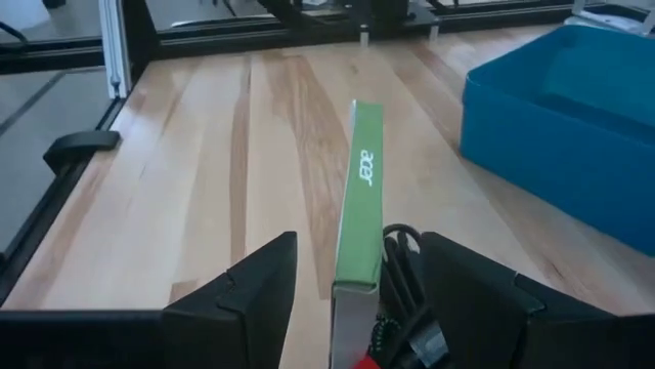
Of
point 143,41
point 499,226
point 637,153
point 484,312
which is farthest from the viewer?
point 143,41

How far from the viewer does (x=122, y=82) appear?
38.8cm

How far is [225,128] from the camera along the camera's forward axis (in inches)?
12.90

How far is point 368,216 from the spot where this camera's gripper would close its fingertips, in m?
0.01

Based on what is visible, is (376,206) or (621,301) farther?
(621,301)

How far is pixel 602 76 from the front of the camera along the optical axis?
32.1cm

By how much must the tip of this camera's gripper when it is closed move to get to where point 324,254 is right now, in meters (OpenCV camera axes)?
(-0.013, 0.024, 0.104)

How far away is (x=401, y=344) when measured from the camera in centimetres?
13.0

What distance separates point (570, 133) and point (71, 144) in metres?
0.40

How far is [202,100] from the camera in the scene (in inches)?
14.69

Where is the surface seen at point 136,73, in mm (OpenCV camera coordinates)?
(-249, -148, 428)

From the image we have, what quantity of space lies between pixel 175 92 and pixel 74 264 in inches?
9.49

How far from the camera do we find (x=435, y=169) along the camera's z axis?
27.3 centimetres

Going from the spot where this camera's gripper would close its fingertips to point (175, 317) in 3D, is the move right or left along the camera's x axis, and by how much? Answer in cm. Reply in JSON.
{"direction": "left", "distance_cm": 2.8}

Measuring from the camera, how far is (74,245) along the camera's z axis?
0.22 m

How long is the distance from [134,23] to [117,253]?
0.35 m

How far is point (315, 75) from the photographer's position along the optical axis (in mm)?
412

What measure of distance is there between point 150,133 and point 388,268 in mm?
270

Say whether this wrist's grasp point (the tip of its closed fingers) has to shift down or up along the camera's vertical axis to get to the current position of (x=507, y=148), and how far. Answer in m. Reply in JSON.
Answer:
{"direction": "up", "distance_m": 0.048}

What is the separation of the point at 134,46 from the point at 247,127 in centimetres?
24.3

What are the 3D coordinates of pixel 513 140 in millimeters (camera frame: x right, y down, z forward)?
(132, -33, 237)

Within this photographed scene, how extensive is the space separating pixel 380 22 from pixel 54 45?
464 mm

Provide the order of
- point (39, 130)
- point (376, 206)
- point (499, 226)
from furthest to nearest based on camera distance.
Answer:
point (39, 130) > point (499, 226) > point (376, 206)

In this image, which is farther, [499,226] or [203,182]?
[203,182]

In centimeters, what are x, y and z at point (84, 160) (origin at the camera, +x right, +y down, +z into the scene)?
(-21.9, -2.4, 29.6)

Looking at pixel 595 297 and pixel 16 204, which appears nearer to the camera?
pixel 595 297

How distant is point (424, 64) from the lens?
1.406ft
